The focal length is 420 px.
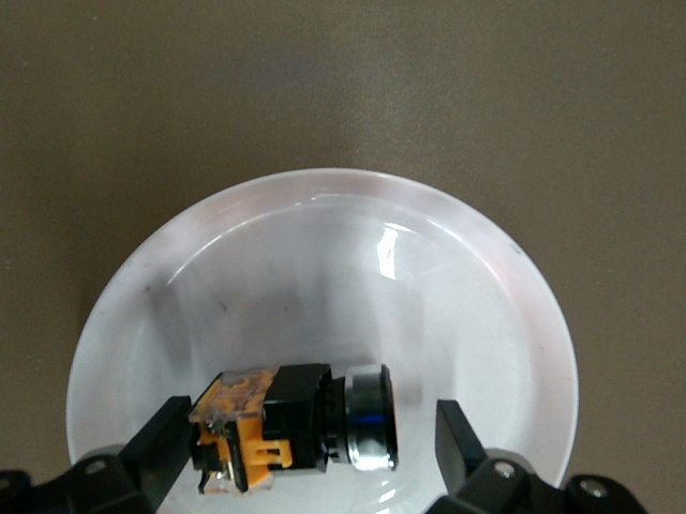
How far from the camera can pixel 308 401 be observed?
0.131 m

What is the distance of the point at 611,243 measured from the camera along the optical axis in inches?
6.65

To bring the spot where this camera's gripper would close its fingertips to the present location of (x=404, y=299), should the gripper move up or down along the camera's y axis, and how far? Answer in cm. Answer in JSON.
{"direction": "up", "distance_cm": 4.4}

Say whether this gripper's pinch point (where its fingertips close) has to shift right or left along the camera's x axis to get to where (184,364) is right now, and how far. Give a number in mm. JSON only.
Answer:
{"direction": "left", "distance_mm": 51}

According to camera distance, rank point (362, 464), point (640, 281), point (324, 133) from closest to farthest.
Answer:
point (362, 464), point (324, 133), point (640, 281)

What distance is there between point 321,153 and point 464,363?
0.100 m

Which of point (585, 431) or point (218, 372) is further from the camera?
point (585, 431)

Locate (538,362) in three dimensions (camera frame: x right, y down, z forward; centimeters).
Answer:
(7.6, 4.1, 16.2)

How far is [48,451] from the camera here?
0.164m

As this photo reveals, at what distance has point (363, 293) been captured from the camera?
15.9 cm

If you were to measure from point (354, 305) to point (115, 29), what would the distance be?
129mm

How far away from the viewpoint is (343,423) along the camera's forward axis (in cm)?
13.1

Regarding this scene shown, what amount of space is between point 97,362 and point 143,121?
3.44 inches

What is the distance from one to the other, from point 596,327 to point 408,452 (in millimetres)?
95

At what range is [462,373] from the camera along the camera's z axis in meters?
0.167

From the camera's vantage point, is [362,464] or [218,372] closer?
[362,464]

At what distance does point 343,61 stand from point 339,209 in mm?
53

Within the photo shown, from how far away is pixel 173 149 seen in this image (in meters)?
0.149

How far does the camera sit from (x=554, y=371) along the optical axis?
0.160 metres

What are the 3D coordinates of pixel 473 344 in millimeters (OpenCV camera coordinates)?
(51, 34, 165)

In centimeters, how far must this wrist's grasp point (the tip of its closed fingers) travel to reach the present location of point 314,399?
3.3

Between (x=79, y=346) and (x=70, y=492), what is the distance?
0.190 feet

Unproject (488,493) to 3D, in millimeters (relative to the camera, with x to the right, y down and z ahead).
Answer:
(33, 54, 95)

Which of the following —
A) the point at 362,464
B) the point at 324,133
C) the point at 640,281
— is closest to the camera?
the point at 362,464

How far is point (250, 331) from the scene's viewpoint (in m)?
0.159

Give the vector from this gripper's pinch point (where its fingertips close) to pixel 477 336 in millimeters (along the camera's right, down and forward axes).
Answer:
(63, -29, 0)

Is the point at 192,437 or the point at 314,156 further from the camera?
the point at 314,156
